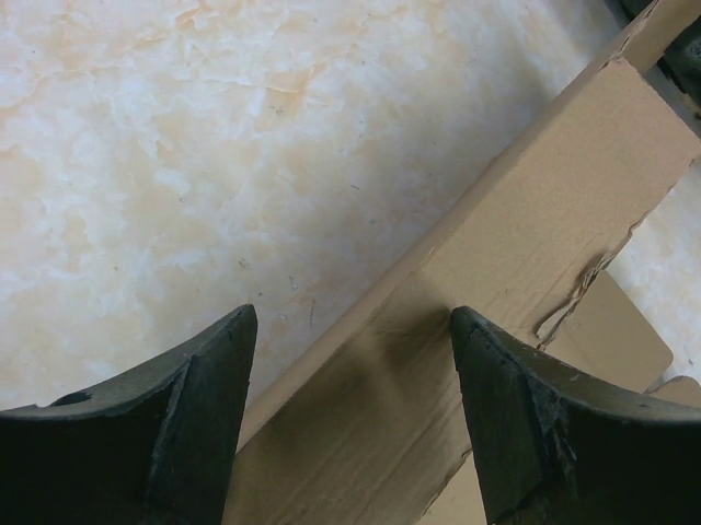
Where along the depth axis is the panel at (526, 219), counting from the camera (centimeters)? 16.7cm
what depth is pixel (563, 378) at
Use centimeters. 8.5cm
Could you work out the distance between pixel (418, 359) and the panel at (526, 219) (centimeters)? 7.0cm
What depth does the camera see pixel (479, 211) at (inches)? 6.4in
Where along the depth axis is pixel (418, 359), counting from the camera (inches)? 5.8in
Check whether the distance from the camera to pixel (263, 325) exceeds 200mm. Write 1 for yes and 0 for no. 1
